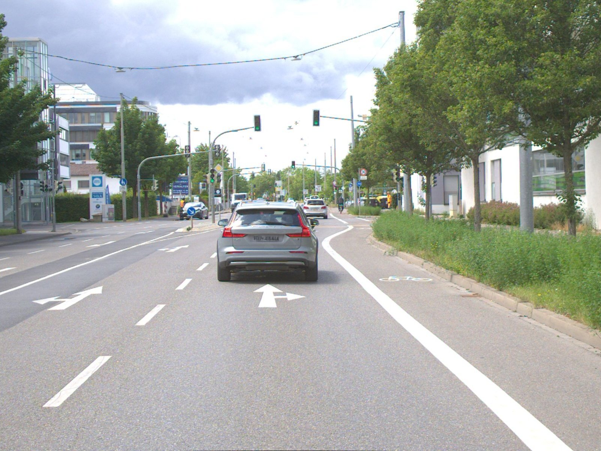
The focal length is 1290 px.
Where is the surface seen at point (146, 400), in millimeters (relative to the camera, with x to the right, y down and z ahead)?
(-1158, 1300, 9646)

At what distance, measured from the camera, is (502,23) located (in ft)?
73.9

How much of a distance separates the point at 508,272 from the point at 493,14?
17.0ft

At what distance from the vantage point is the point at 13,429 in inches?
332

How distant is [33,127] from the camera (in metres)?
63.0

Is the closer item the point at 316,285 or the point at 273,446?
the point at 273,446

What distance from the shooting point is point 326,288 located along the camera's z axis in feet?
68.5

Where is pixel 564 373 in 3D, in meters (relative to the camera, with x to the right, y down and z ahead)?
(2.24, 1.25, 10.97)

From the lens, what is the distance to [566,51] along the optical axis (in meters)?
21.1

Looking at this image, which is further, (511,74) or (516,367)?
(511,74)

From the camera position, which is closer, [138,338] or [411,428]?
[411,428]

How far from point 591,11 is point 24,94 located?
4452 centimetres

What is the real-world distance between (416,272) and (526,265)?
4.90m

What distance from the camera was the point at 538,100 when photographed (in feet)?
72.8

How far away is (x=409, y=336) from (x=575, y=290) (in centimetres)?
406

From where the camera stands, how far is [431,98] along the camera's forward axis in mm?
33204

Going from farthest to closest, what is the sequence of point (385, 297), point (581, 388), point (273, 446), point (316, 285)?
1. point (316, 285)
2. point (385, 297)
3. point (581, 388)
4. point (273, 446)

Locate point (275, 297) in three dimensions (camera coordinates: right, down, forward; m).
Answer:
(-0.37, 1.04, 18.72)

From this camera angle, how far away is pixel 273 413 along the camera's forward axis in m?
8.93

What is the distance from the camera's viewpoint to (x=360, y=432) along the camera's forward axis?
27.2 ft

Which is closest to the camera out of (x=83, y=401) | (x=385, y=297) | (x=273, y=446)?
(x=273, y=446)

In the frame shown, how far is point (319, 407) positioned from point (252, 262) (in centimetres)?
1332

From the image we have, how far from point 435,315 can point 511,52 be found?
7438 millimetres
